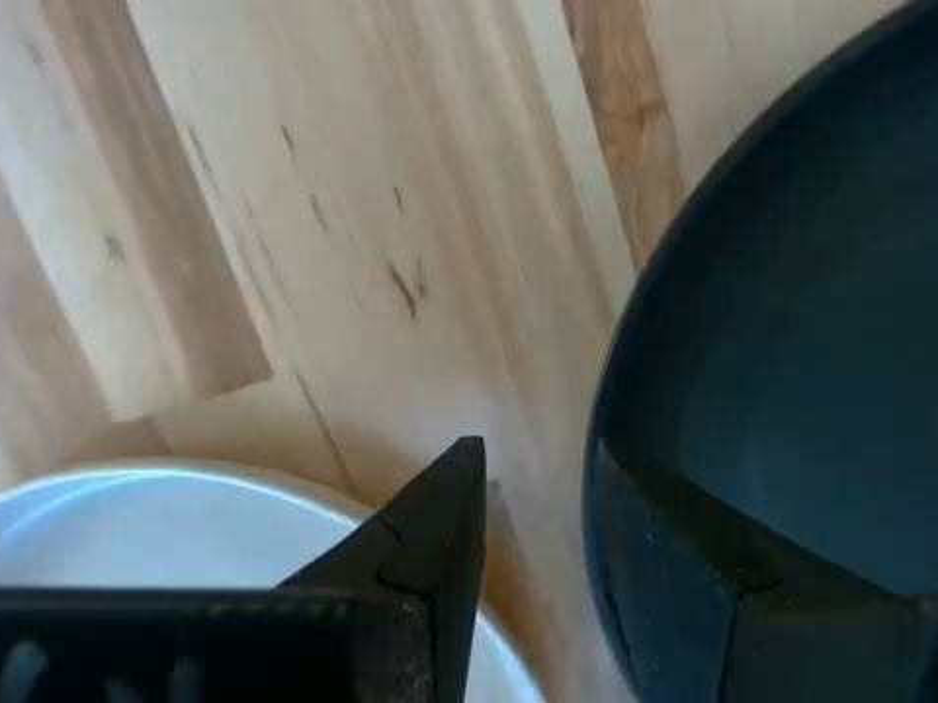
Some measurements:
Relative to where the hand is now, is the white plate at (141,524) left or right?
left
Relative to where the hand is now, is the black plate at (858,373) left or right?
right
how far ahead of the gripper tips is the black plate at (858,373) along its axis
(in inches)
1.2
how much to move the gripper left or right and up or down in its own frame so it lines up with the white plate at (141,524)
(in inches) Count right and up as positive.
[-3.9, -1.5]
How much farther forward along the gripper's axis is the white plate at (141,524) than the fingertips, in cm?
3.8
